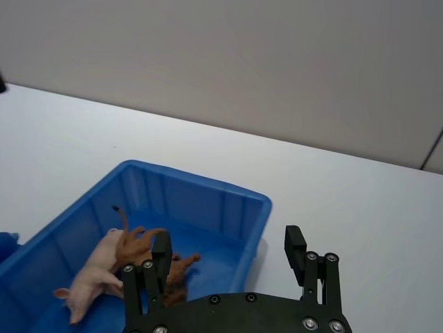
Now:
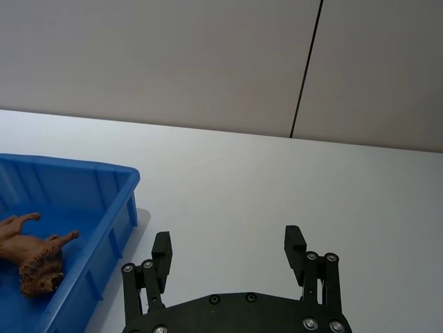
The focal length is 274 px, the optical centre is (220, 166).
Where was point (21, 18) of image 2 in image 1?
[152, 23]
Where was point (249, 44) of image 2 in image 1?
[394, 58]
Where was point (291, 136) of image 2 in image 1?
[421, 168]
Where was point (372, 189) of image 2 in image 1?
out of view
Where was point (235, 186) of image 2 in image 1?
[362, 225]
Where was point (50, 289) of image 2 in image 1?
hidden
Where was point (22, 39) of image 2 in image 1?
[149, 43]
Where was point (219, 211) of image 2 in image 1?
[346, 254]
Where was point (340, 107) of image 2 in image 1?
out of view
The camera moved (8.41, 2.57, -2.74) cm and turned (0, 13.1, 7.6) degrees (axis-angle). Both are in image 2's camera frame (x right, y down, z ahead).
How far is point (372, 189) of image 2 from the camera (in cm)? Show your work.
In image 1: out of view, so can't triangulate
Estimated depth ≈ 42.5 cm
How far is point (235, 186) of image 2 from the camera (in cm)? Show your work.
In image 1: (362, 225)
Lens distortion: small
Corrected for the turn = (362, 225) rotated by (0, -13.1, -7.6) degrees = (296, 206)
Disparity in x = 296 − 235 = 61 px
Pixels from centre = 296 − 220 = 76 px
Depth = (focal length × move right − pixels from centre × move ahead) / disparity = (274 × 8.41 − 76 × (-2.74)) / 61 = (2304.34 − (-208.24)) / 61 = 2512.58 / 61 = 41.2 cm
